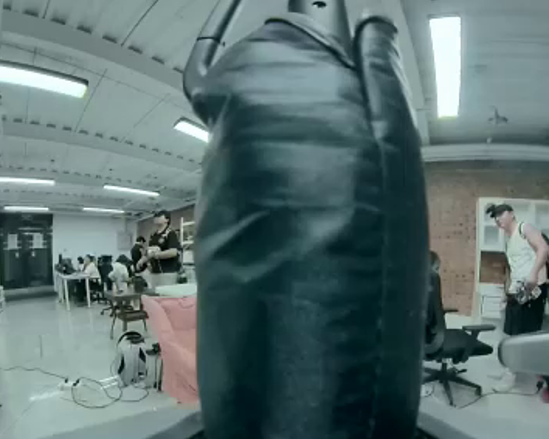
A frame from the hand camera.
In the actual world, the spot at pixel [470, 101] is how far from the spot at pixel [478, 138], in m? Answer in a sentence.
In the real scene, the spot at pixel [470, 101] and the spot at pixel [478, 138] are separated by 0.899 m, point to point.
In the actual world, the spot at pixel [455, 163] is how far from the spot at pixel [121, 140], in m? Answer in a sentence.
In the real scene, the spot at pixel [455, 163] and the spot at pixel [121, 140] are separated by 4.703 m, point to point.
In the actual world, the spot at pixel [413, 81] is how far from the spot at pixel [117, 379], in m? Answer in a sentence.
In the real scene, the spot at pixel [413, 81] and the spot at pixel [117, 379] are separated by 3.643 m, point to point.
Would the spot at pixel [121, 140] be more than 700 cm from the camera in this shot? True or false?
False.
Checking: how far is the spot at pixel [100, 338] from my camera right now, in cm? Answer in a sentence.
Seen from the camera, the spot at pixel [100, 338] lies at a depth of 239.1 cm.
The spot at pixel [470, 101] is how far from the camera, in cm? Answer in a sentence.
The spot at pixel [470, 101] lies at roughly 190.1 cm from the camera.
